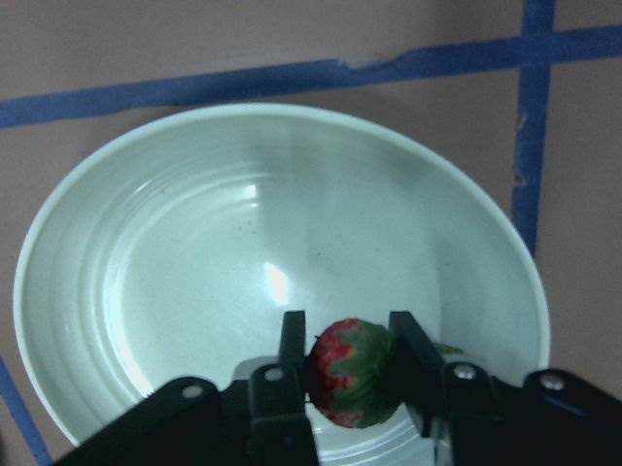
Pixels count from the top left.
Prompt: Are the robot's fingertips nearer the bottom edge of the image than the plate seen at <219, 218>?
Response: Yes.

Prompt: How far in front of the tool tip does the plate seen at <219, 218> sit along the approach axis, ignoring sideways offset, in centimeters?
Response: 1.8 centimeters.

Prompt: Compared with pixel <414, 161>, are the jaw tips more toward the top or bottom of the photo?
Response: Bottom.

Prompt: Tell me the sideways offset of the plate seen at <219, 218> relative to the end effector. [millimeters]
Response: Left by 49 millimeters.

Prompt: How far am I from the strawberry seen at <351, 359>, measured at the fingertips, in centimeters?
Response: 3.3 centimeters.

